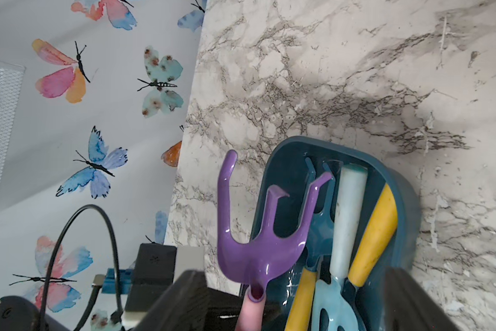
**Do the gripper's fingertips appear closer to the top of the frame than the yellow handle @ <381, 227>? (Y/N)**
N.

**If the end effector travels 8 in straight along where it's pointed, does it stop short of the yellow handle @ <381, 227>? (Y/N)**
N.

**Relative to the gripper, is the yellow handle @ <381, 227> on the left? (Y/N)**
N.

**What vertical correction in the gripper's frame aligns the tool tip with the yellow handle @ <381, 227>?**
3.6 in down.

